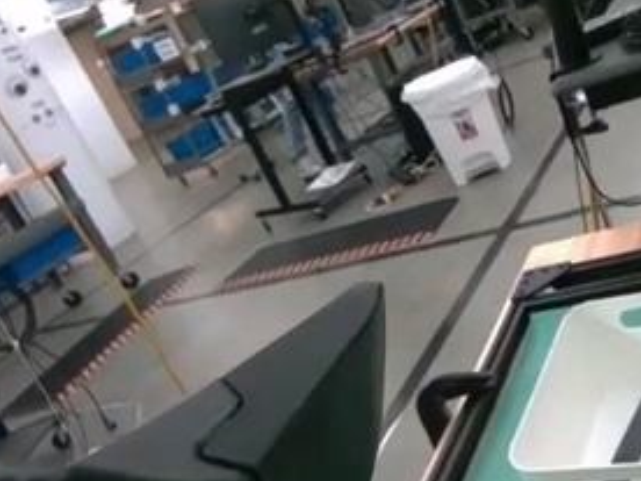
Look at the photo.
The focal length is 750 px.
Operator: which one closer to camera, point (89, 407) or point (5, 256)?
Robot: Point (89, 407).
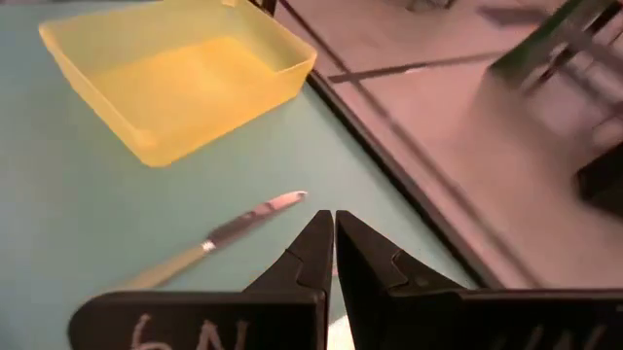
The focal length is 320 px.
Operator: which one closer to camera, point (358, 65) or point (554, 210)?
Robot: Point (554, 210).
